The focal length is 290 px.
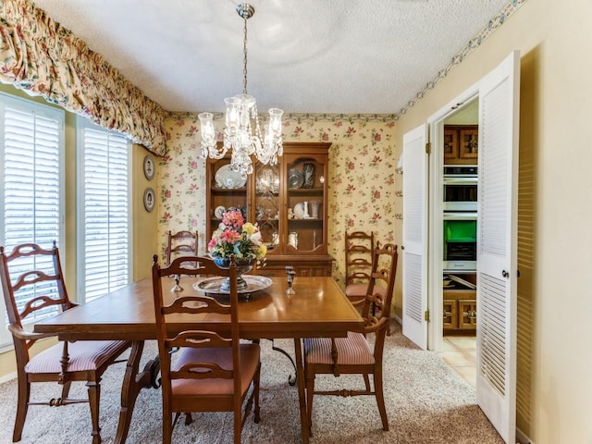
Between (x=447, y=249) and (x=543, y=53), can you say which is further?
(x=447, y=249)

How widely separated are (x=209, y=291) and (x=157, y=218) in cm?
233

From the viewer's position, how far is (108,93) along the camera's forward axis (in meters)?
2.46

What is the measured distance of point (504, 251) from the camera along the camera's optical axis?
1611mm

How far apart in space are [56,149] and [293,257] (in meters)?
2.43

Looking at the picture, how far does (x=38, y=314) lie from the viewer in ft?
7.67

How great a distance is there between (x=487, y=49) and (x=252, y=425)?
2.93m

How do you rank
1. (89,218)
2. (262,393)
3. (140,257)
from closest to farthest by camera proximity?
(262,393) → (89,218) → (140,257)

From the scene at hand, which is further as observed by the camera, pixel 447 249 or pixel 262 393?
pixel 447 249

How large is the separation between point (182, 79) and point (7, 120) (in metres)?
1.36

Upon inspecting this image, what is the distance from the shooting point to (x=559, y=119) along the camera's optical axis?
142 centimetres

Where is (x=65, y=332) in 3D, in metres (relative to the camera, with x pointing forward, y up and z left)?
(1.34, -0.52, 1.08)

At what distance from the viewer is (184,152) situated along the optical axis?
12.1 feet

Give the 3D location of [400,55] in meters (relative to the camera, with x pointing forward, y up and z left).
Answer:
(2.32, 1.34, -0.84)

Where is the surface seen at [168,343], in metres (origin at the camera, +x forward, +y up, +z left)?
(1.29, -0.55, 0.57)

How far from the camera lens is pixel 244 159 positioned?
2.01 metres

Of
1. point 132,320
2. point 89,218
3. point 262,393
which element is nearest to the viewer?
point 132,320

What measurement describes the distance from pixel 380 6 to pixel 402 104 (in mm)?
1728

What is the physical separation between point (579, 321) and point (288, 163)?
9.21ft

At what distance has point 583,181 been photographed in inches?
50.9

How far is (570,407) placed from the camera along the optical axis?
4.42 feet

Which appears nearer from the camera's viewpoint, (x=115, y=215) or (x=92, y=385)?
(x=92, y=385)

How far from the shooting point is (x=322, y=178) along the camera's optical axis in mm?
3559
